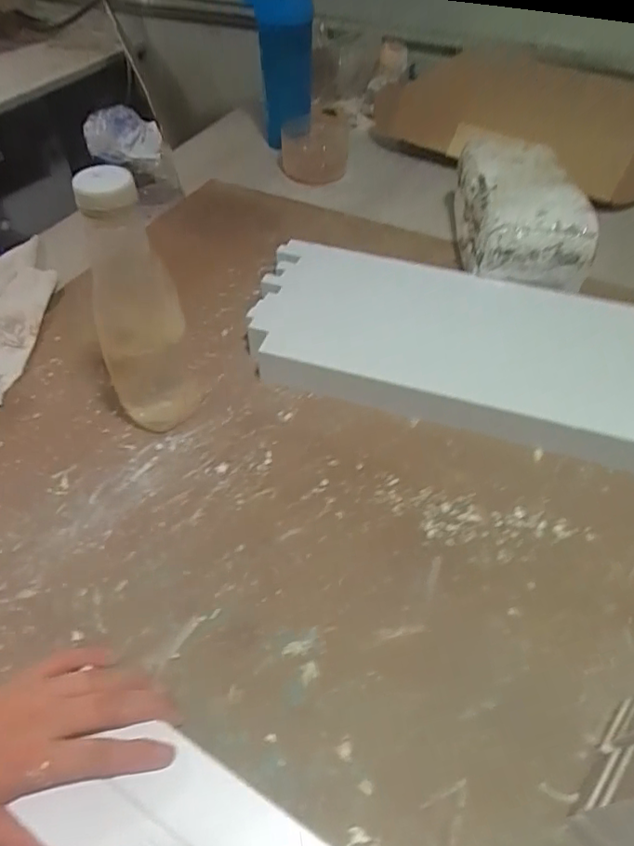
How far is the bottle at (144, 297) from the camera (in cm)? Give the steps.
Edges: (103, 164), (159, 433)
Physical size ~ 22.5 cm
Size in pixels = sqrt((159 - 103)**2 + (433 - 164)**2) = 275 px
Focal length ~ 560 px
Distance = focal length * physical size / size in pixels = 560 * 22.5 / 275 = 45.8 cm
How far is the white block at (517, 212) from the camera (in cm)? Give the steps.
Edges: (525, 141), (525, 284)
Physical size ~ 16.5 cm
Size in pixels = 284 - 141 = 143 px
Distance = focal length * physical size / size in pixels = 560 * 16.5 / 143 = 64.6 cm
